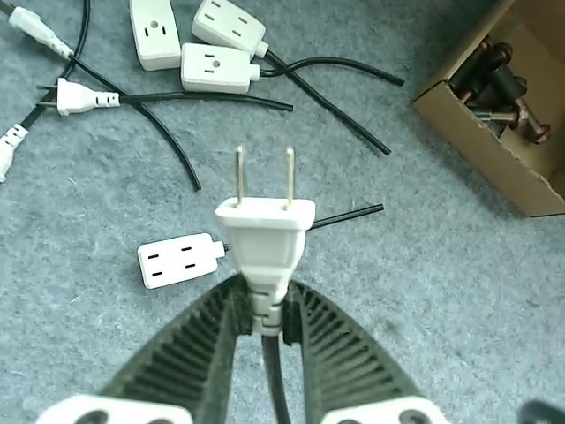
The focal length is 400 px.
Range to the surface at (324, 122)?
About 323 millimeters.
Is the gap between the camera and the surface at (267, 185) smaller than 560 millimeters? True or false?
True.
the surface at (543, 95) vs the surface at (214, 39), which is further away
The surface at (543, 95).
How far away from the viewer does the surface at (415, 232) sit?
About 329 millimeters.
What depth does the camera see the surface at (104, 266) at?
About 275 millimeters.
